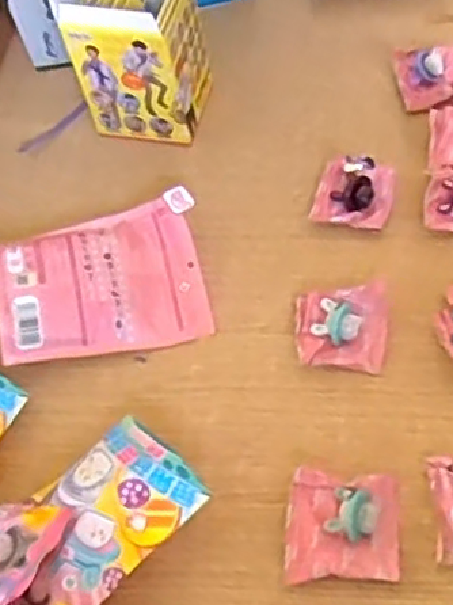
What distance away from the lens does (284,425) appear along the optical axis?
61.4 centimetres

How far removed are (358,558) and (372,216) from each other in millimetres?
290

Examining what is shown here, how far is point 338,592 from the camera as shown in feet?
1.785

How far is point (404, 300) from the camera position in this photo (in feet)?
2.142

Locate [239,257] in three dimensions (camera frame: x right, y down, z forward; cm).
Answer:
(1.2, -4.1, 70.1)

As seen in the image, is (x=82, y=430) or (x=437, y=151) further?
(x=437, y=151)

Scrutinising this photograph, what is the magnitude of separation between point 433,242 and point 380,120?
15.3 centimetres

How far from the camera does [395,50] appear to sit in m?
0.793

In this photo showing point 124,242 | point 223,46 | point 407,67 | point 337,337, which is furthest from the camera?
point 223,46

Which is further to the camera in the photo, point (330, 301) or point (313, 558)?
point (330, 301)

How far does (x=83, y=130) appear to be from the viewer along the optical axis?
785mm

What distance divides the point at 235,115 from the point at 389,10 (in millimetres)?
212

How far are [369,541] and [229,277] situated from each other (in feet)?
0.829

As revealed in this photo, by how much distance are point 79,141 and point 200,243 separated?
173mm

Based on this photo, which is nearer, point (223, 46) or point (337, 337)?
point (337, 337)

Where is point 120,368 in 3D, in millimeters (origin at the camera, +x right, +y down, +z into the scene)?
(-85, 52, 655)

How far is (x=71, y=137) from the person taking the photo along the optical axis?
2.579 feet

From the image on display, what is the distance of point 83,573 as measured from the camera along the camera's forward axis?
1.699 ft

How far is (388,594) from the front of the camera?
1.775 feet

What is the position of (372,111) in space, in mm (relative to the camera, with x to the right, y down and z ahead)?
(145, -189, 769)

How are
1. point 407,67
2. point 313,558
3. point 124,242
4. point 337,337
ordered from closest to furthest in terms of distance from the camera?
1. point 313,558
2. point 337,337
3. point 124,242
4. point 407,67

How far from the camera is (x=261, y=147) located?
777 millimetres

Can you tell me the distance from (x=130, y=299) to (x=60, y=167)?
184mm
